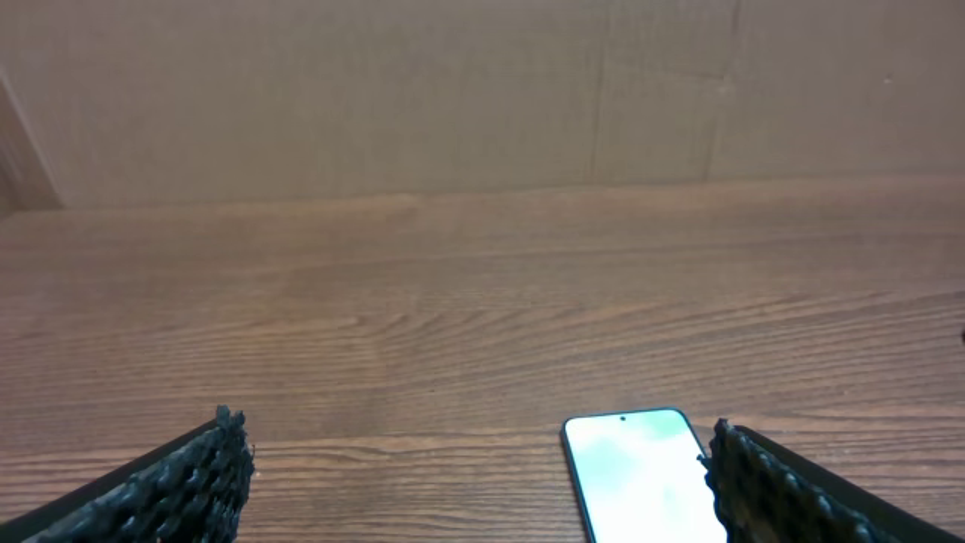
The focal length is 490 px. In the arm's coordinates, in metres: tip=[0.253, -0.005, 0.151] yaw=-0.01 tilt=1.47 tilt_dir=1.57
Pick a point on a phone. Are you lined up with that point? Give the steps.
Phone: pixel (641, 475)
Spot straight below the gripper: below the picture
Error right in the picture ≈ 0.084 m
Error up in the picture ≈ 0.105 m
Picture right, in the arm's axes = (cos(yaw), sin(yaw)) = (cos(-0.01), sin(-0.01)) = (1.000, -0.010)
Picture up, in the arm's axes = (-sin(yaw), cos(yaw)) = (0.010, 1.000)
Move = error right * picture right + error up * picture up = 0.084 * (1.000, -0.010) + 0.105 * (0.010, 1.000) = (0.085, 0.104) m
Goal = tip + move = (0.253, -0.005) + (0.085, 0.104) = (0.338, 0.099) m
Length of the move = sqrt(0.085^2 + 0.104^2) = 0.134 m
Lined up (within 0.02 m)? 0.134 >= 0.02, so no
